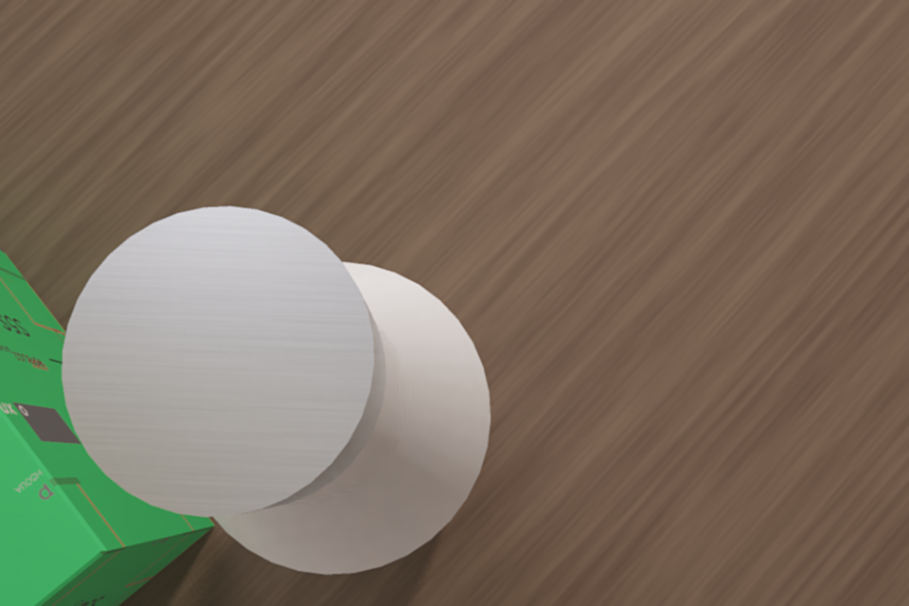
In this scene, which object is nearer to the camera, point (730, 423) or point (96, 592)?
point (96, 592)

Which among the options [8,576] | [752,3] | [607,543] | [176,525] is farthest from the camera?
[752,3]

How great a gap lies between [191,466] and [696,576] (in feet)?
0.841

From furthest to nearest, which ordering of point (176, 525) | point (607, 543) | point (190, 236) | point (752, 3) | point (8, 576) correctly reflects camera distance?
point (752, 3), point (607, 543), point (176, 525), point (8, 576), point (190, 236)

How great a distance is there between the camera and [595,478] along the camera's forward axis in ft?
1.037

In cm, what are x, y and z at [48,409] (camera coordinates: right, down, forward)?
(-10.7, 2.8, 24.9)

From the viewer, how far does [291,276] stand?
9.2 cm

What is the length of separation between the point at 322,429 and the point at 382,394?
0.015 m

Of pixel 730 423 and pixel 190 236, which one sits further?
pixel 730 423

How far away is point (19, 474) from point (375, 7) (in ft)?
0.684

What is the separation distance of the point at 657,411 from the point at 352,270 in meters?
0.172

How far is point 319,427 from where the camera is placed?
0.294 ft

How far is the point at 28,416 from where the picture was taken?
0.763 feet

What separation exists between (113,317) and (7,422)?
14.8 cm

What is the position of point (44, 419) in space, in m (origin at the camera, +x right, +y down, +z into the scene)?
(-0.105, 0.030, 0.241)

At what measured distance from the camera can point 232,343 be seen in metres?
0.091

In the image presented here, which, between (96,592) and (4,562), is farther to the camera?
(96,592)

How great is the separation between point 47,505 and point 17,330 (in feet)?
0.259

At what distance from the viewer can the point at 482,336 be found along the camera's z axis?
324 mm

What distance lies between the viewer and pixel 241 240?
0.093 metres

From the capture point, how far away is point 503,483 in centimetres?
31.6

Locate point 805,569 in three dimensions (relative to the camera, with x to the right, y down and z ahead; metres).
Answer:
(0.116, 0.088, 0.311)

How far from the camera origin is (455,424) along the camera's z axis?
16.4cm
